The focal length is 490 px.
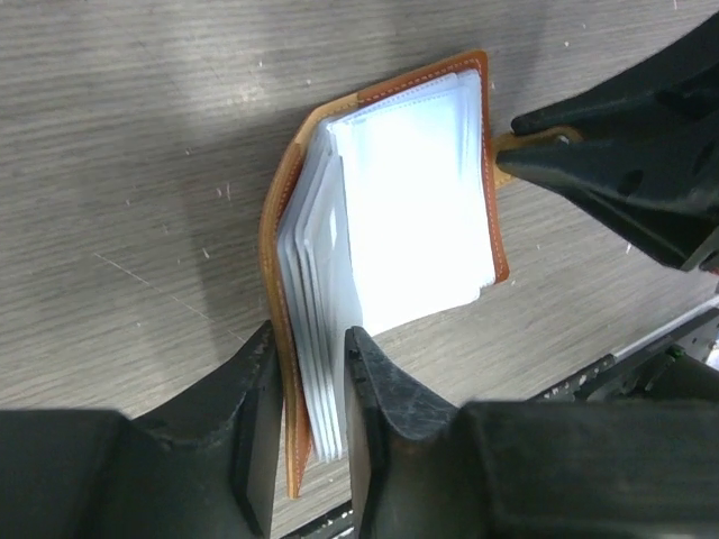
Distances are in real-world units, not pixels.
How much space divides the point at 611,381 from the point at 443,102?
30.1 centimetres

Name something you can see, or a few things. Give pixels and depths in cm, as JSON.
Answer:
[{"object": "card holder", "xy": [406, 213], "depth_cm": 19.6}]

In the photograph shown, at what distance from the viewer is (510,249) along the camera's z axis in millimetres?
261

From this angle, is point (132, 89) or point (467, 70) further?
point (467, 70)

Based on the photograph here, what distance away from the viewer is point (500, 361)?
0.30m

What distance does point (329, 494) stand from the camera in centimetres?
26.3

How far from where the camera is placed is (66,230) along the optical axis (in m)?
0.14

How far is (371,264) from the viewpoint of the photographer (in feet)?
0.65

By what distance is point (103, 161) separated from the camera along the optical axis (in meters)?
0.13

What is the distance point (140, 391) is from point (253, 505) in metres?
0.11

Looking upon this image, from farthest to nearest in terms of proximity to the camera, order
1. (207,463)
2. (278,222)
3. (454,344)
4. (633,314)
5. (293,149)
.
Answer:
1. (633,314)
2. (454,344)
3. (293,149)
4. (278,222)
5. (207,463)

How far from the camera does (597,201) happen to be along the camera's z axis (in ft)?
0.63

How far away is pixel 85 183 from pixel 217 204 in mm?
40

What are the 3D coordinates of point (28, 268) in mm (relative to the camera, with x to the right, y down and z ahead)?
(-97, 0, 133)

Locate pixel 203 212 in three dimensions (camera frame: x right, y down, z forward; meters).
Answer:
(-0.052, -0.019, 0.157)

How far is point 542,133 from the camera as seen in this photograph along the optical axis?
19.5 cm

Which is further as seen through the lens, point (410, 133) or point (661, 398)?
point (661, 398)
